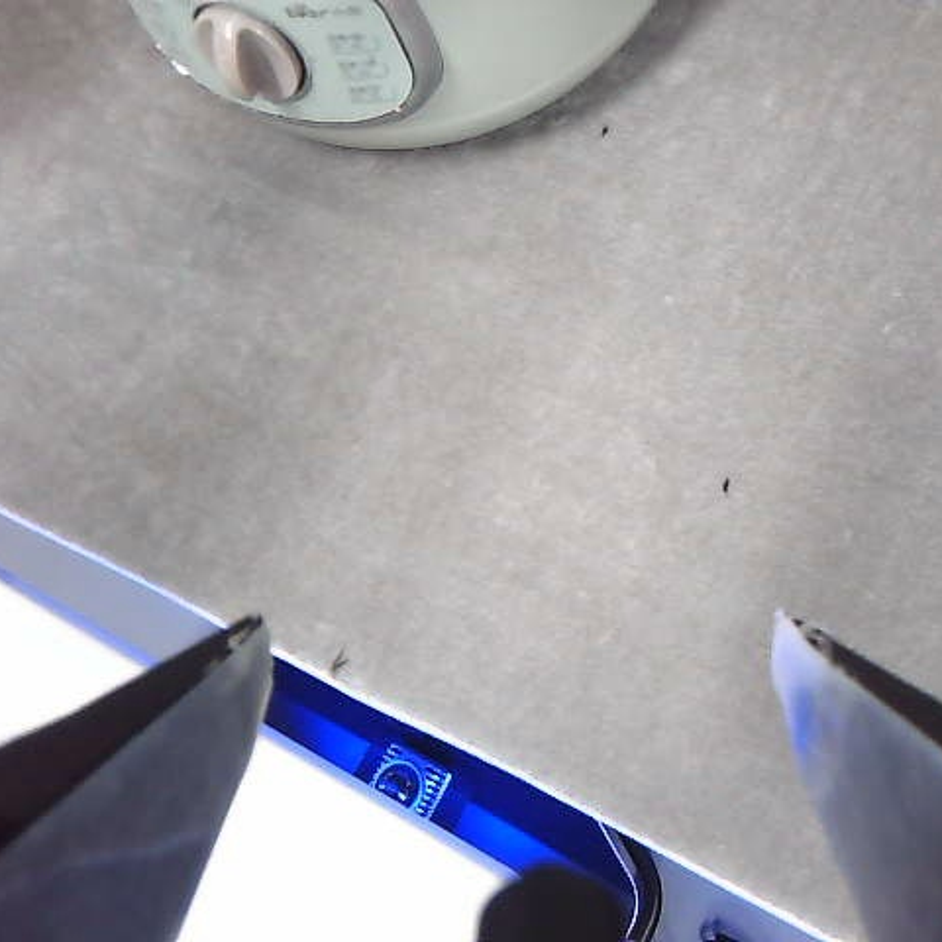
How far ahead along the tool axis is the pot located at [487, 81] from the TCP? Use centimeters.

about 25.0 cm

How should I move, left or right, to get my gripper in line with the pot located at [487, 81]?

left

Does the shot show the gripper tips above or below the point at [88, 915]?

above

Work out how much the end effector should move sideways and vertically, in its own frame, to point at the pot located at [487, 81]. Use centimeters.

1.9 cm to the left, 8.7 cm up

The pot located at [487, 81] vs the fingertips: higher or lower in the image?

higher

